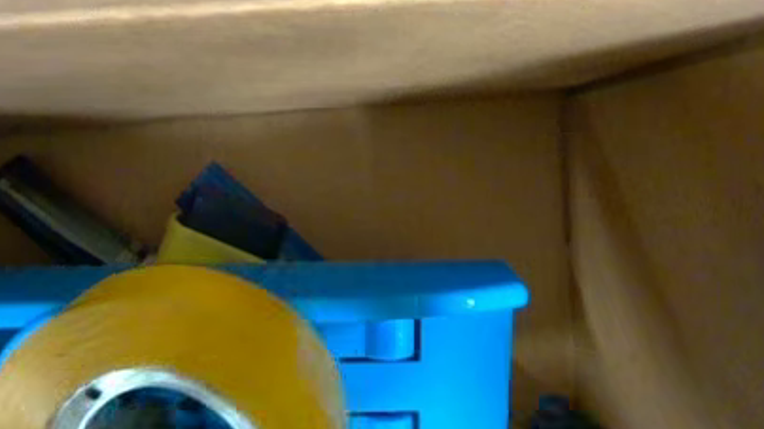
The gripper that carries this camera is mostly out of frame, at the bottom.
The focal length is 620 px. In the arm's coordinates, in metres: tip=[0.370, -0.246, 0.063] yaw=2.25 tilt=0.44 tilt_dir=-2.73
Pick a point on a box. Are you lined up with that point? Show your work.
Box: pixel (587, 133)
Where the gripper would land: (351, 421)
Gap right in the picture ≈ 0.066 m
Gap up in the picture ≈ 0.052 m
Picture right, in the arm's axes = (cos(yaw), sin(yaw)) = (cos(2.25), sin(2.25)) = (-0.628, 0.778)
Picture up, in the arm's axes = (-sin(yaw), cos(yaw)) = (-0.778, -0.628)
Move = gap right × picture right + gap up × picture up = 0.066 × (-0.628, 0.778) + 0.052 × (-0.778, -0.628) = (-0.082, 0.019) m
Goal = tip + move = (0.370, -0.246) + (-0.082, 0.019) = (0.288, -0.227) m
Distance to move = √((-0.082)² + 0.019²) = 0.084 m
Lined up (within 0.02 m)? 0.084 ≥ 0.02, so no
